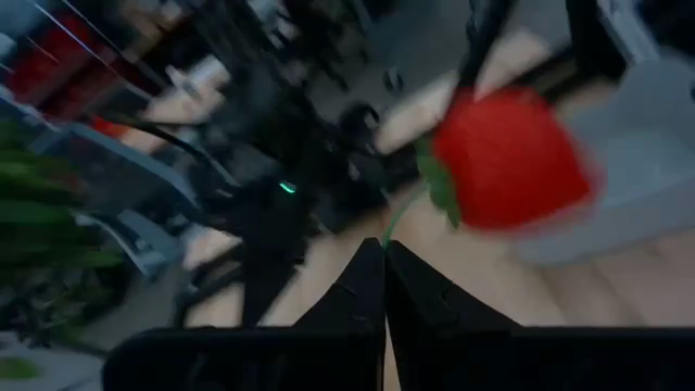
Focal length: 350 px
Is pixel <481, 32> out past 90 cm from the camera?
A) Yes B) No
B
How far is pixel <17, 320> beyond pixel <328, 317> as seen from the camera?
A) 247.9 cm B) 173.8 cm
A
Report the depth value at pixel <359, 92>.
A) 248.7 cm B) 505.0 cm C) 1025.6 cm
A
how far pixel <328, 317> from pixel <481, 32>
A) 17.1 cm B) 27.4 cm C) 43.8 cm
C
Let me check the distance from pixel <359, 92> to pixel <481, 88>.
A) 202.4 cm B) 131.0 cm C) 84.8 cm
A
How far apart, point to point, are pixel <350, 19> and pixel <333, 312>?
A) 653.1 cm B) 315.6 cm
B
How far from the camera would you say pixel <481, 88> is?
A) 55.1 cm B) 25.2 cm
A
